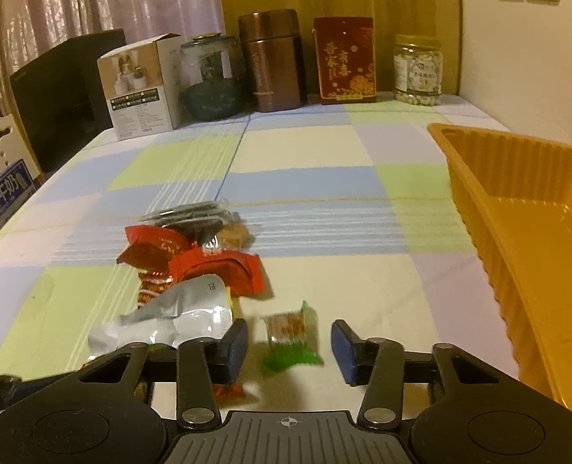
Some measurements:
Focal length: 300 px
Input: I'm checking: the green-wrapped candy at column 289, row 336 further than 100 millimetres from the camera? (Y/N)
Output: Y
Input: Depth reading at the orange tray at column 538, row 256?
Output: around 196 millimetres
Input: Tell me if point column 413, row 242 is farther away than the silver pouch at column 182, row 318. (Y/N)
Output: Y
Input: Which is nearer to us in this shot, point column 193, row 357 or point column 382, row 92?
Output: point column 193, row 357
